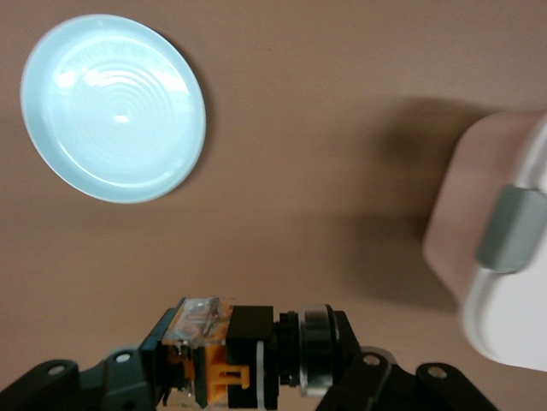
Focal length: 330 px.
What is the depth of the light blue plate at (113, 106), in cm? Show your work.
True size ≈ 18.3 cm
Edge pixels: (52, 169), (173, 48)
Size in the image = sqrt((173 - 52)^2 + (169 - 48)^2) = 171 px
Distance = focal length * true size / size in the image = 330 * 18.3 / 171 = 35.3 cm
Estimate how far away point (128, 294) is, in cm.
42.1
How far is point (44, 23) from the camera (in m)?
0.329
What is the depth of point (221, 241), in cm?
40.4
